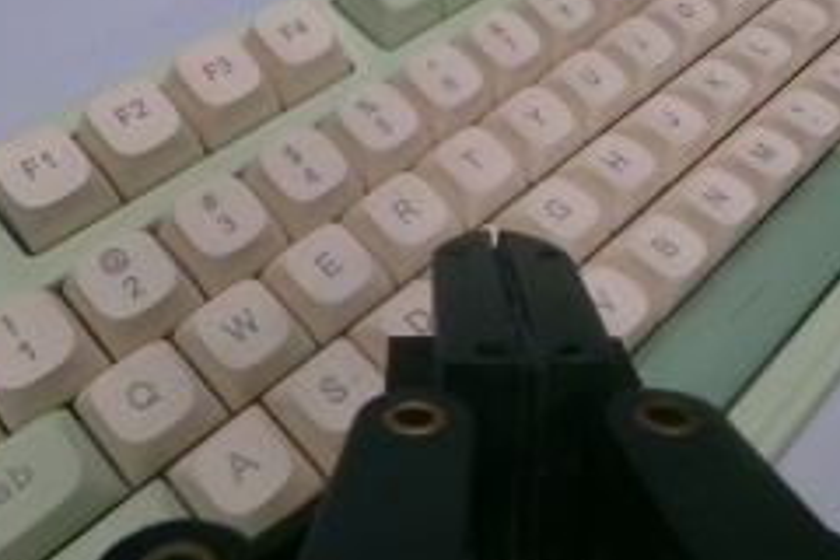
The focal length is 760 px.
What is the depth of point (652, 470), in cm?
6.1
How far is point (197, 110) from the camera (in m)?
0.15
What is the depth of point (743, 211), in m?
0.15
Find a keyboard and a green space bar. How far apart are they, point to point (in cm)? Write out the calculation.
Keyboard: at (698, 68), depth: about 17.6 cm
Green space bar: at (708, 348), depth: about 13.6 cm
Offset in the image plane: about 6.1 cm
Depth offset = 17.6 - 13.6 = 4.0 cm
Distance = sqrt(offset in the image plane^2 + depth offset^2) = sqrt(6.1^2 + 4.0^2) = 7.3 cm
